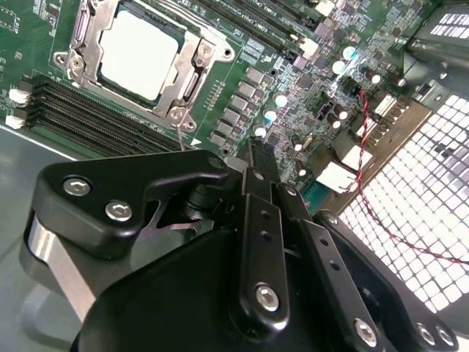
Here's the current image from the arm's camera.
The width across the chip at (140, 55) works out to 4.4 cm.
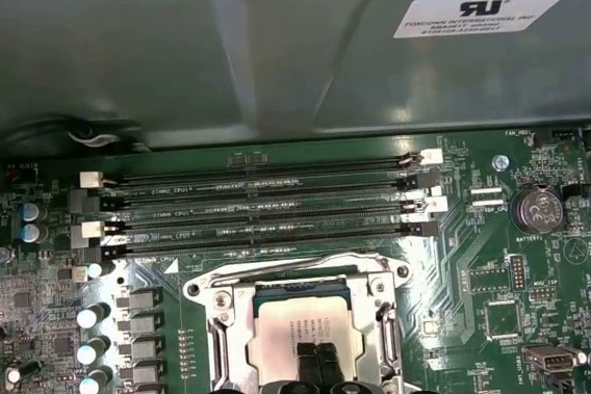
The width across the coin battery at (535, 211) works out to 2.3 cm.
